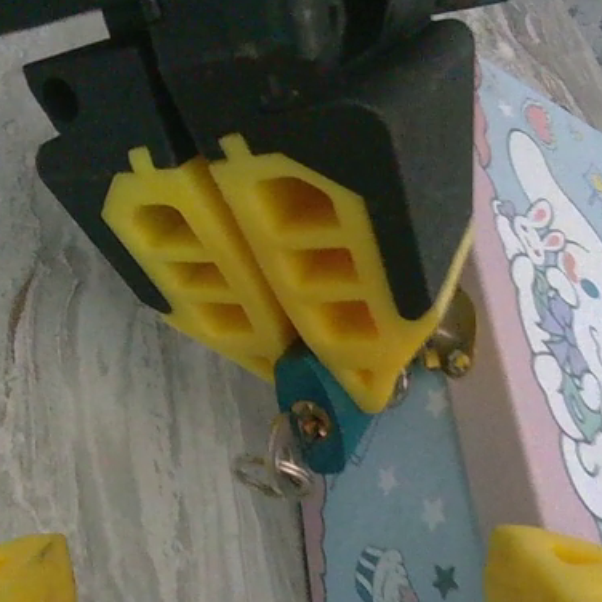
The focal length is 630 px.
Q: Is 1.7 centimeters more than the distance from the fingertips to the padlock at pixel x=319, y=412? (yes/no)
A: no
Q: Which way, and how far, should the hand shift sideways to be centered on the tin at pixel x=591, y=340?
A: 0.076 meters to the right
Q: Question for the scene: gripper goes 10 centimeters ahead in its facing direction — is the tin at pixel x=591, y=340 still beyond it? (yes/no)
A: no
